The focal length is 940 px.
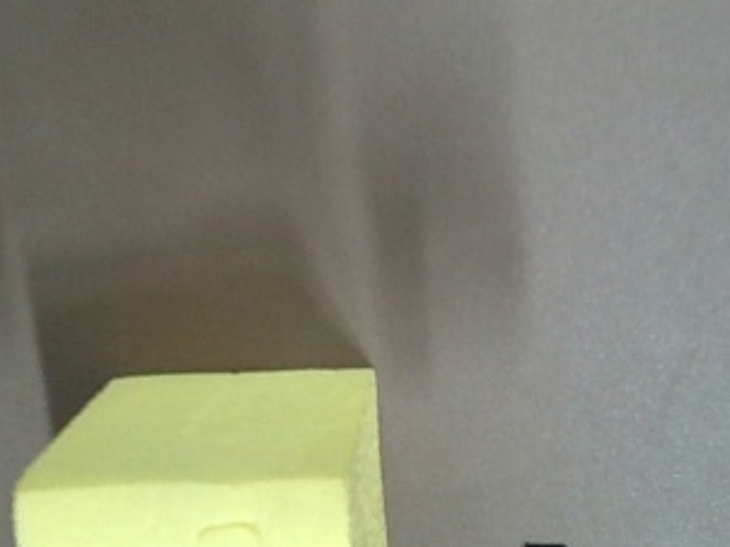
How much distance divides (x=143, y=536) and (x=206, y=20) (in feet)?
0.353

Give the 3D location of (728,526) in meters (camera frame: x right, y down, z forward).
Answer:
(0.081, 0.056, 0.216)

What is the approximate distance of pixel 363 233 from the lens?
0.207 meters

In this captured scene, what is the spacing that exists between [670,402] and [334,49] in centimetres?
10.6

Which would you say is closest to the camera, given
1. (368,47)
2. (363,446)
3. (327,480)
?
(327,480)

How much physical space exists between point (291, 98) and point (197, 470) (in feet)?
0.278

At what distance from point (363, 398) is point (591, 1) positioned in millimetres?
93

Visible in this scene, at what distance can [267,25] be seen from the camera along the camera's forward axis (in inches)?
7.79

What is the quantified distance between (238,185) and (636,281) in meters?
0.089

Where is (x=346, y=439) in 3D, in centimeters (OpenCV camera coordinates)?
(-0.4, 2.9, 16.8)

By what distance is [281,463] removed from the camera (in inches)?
6.22

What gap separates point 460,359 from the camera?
0.695ft

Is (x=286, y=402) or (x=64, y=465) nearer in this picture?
(x=64, y=465)

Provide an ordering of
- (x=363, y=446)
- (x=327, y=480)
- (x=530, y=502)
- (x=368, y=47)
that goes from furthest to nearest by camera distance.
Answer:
1. (x=530, y=502)
2. (x=368, y=47)
3. (x=363, y=446)
4. (x=327, y=480)

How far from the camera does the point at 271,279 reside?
0.211m

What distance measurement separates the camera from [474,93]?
0.199 metres

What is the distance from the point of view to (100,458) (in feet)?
0.538

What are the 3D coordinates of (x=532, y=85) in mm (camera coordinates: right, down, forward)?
(35, -39, 197)

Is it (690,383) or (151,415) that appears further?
(690,383)

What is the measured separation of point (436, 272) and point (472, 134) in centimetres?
3.1

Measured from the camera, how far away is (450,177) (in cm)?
20.3

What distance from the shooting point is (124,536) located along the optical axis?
0.153m

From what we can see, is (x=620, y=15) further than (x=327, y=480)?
Yes
